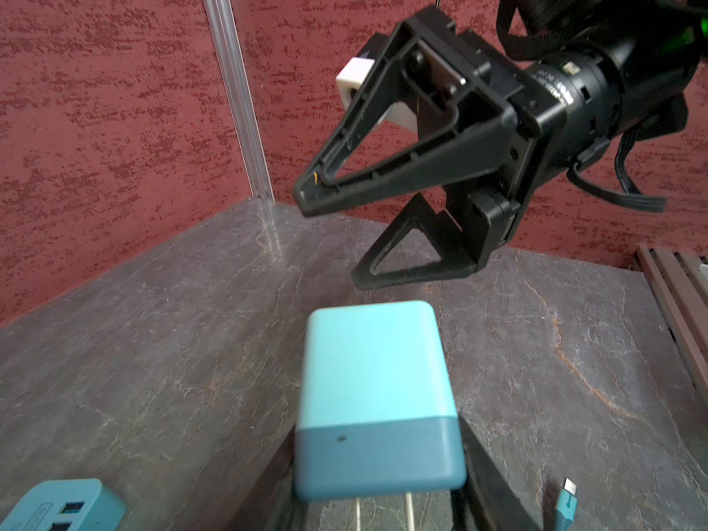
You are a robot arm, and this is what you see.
The camera is separated from the point at (637, 128) by 0.144m.
The distance from the camera to the teal charger block at (371, 367) is 0.079m.
By my estimate, the point at (63, 333) is 0.374m from the camera.
